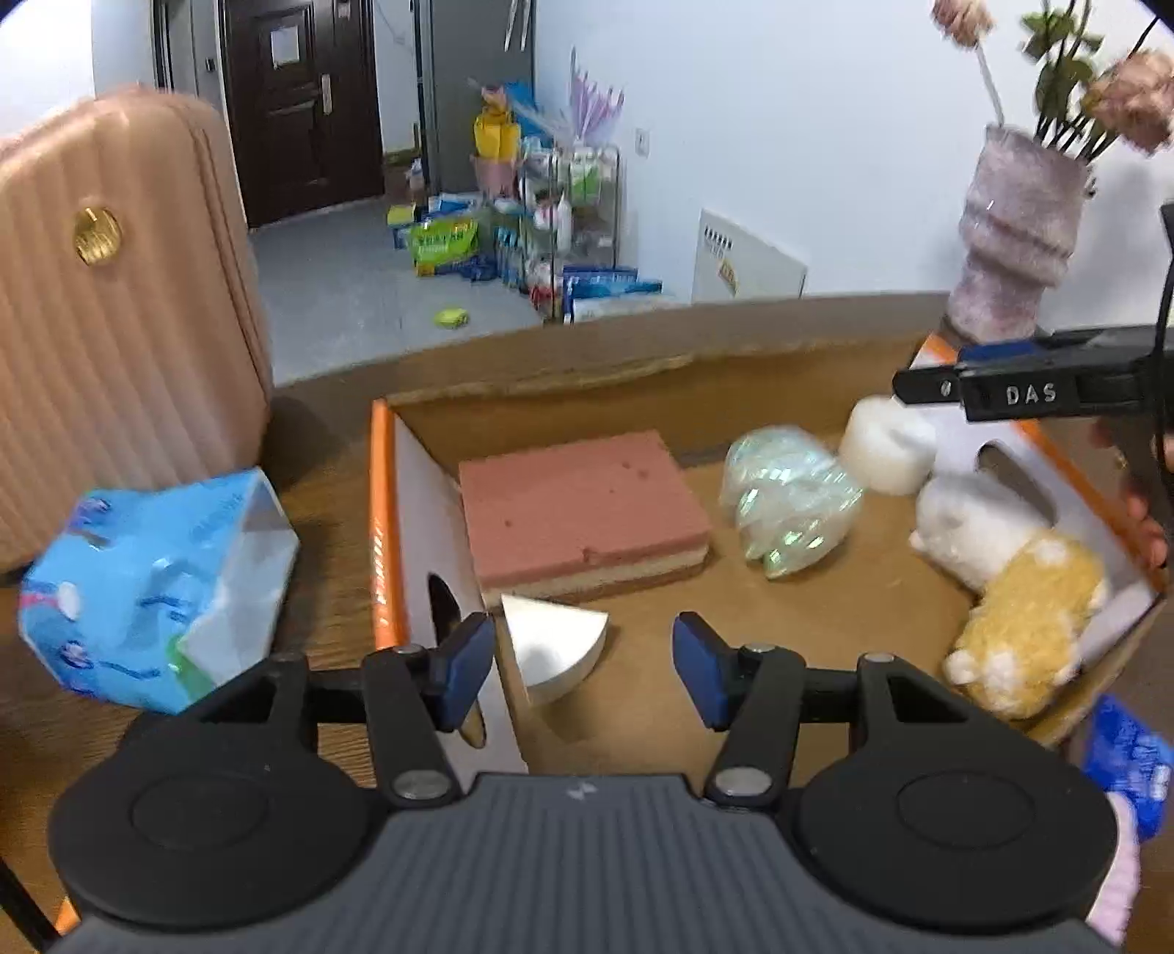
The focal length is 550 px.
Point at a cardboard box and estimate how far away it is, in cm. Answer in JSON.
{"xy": [703, 376], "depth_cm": 26.9}
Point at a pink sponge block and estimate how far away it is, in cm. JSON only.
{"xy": [588, 514], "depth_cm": 23.0}
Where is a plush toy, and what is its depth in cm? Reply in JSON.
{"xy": [1017, 650], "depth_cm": 16.0}
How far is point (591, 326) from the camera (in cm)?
42.0
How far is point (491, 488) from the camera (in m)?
0.24
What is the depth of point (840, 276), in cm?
92.5
